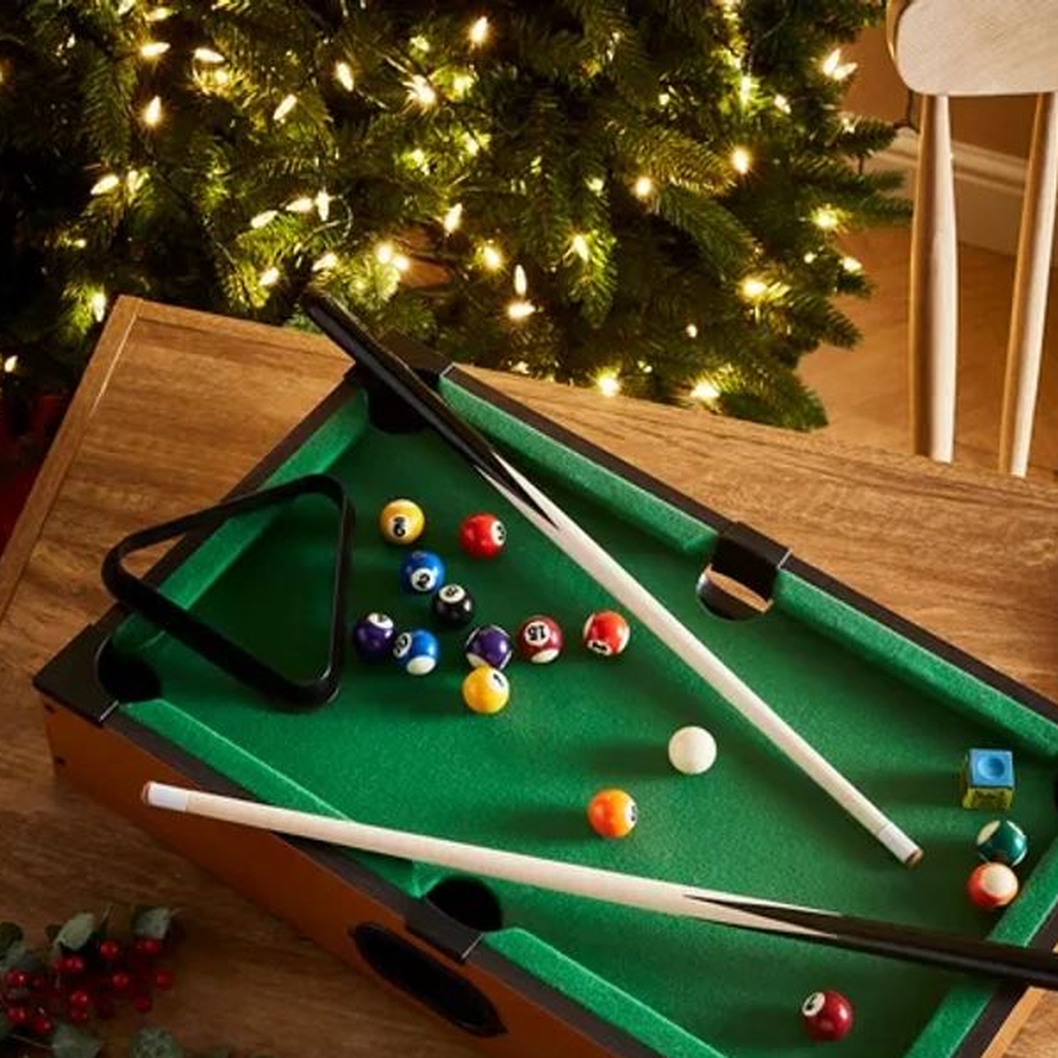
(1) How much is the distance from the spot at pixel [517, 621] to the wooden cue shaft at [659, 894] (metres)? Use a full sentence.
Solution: Going straight from the spot at pixel [517, 621] to the wooden cue shaft at [659, 894] covers 0.25 m.
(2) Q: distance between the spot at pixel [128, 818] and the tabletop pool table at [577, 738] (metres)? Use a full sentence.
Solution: The real-world distance between the spot at pixel [128, 818] and the tabletop pool table at [577, 738] is approximately 0.29 m.
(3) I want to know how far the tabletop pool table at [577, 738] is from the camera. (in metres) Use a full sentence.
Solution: The image puts the tabletop pool table at [577, 738] at a depth of 1.79 m.
